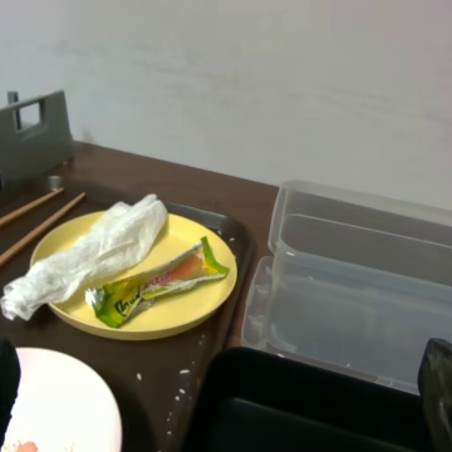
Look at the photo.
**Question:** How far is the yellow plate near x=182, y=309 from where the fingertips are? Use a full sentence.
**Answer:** Measured from the fingertips, the yellow plate near x=182, y=309 is 0.261 meters away.

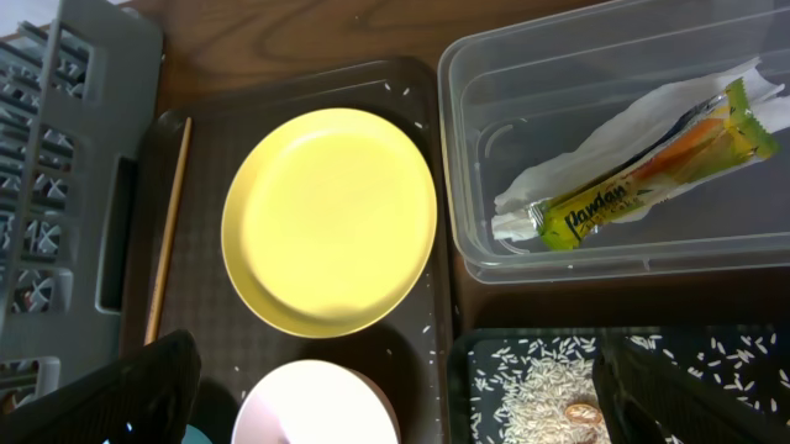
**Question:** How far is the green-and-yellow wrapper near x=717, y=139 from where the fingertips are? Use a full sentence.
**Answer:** Measured from the fingertips, the green-and-yellow wrapper near x=717, y=139 is 0.241 meters away.

